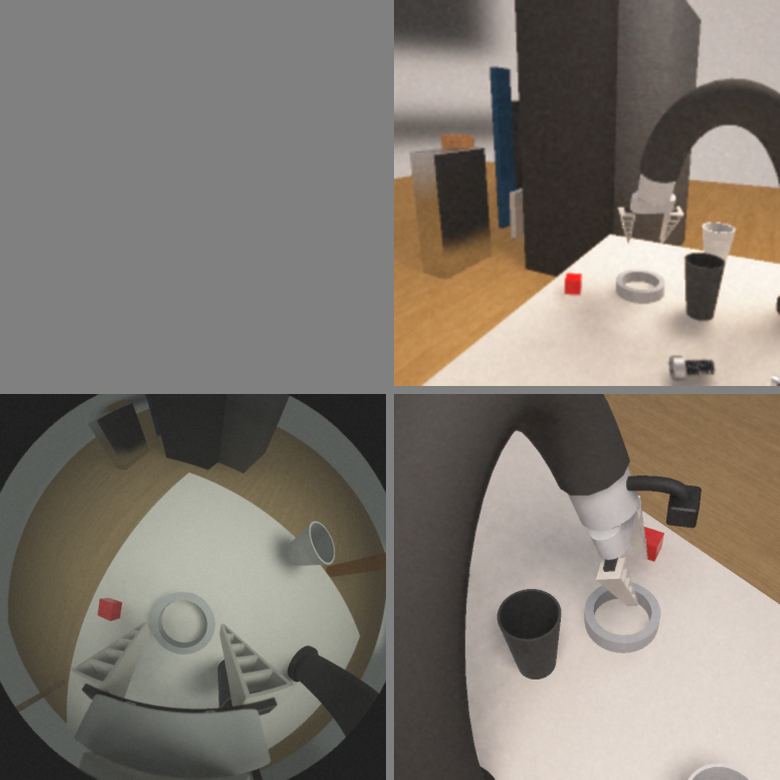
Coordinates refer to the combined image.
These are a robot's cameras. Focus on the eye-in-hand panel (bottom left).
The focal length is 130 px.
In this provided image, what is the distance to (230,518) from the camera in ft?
0.736

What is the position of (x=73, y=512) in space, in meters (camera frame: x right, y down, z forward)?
(-1.418, -0.892, 0.957)

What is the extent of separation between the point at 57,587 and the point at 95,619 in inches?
56.90

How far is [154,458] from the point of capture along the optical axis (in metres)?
0.946

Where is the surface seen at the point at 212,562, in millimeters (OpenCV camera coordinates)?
(33, -43, 222)

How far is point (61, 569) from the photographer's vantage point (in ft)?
3.032

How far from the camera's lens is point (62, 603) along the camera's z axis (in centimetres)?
90.6

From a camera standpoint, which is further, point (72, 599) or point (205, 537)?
point (72, 599)

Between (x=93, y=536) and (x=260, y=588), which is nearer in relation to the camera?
(x=260, y=588)

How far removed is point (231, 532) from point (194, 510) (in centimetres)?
8.3

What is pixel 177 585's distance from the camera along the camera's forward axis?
0.222 meters

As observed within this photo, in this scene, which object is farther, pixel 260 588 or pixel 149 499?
pixel 149 499

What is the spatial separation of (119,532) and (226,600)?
3.455 ft

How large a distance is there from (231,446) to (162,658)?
4.784 ft

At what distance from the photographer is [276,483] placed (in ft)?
2.900

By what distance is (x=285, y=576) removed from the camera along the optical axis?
216mm

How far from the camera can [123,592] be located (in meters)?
0.225

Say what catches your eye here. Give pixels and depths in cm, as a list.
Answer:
- cup [306, 549]: 15.4 cm
- cube [109, 608]: 19.2 cm
